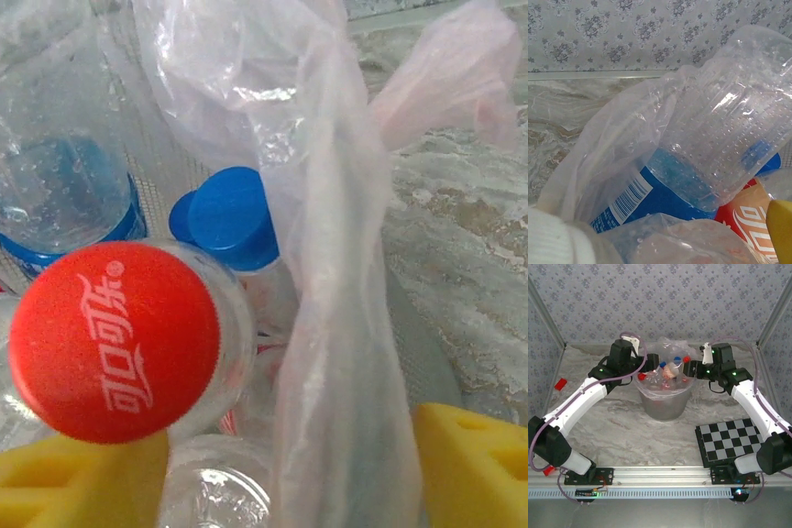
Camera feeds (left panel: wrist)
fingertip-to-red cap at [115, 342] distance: 5.1cm
